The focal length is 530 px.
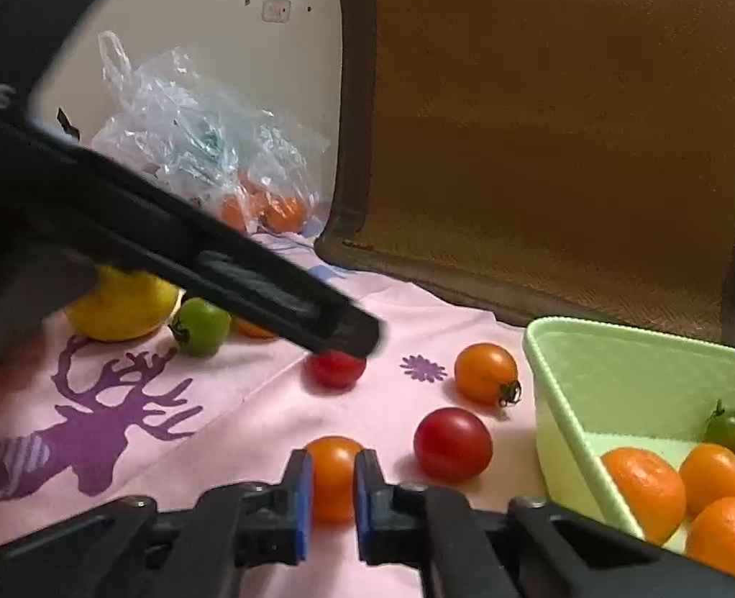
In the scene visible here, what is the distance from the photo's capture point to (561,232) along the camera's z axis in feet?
1.308

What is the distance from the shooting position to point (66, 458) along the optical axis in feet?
0.559

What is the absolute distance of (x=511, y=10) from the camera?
367mm

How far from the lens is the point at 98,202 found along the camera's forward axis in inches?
4.54

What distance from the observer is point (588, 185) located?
38.1cm

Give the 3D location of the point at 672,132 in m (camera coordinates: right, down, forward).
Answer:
(0.227, -0.126, 0.339)

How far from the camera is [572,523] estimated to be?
8.0 cm

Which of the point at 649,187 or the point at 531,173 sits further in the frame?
the point at 531,173

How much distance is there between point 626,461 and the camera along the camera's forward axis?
162 mm

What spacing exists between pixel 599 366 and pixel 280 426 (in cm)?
14.6

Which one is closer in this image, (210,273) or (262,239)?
(210,273)

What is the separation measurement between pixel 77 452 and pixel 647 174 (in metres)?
0.398

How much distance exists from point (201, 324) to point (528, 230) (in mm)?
273

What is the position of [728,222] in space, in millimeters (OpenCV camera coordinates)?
(273, -62, 337)

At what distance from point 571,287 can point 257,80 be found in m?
0.356

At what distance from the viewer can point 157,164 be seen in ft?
1.479

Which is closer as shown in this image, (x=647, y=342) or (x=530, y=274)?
(x=647, y=342)

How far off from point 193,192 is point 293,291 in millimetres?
353

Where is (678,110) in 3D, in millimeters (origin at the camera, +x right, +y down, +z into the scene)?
(231, -142, 333)

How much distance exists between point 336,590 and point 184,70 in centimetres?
52.6

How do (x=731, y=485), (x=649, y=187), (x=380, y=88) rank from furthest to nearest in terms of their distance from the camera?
1. (x=380, y=88)
2. (x=649, y=187)
3. (x=731, y=485)

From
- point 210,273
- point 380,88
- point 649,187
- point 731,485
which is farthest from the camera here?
point 380,88

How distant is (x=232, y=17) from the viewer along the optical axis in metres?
0.492
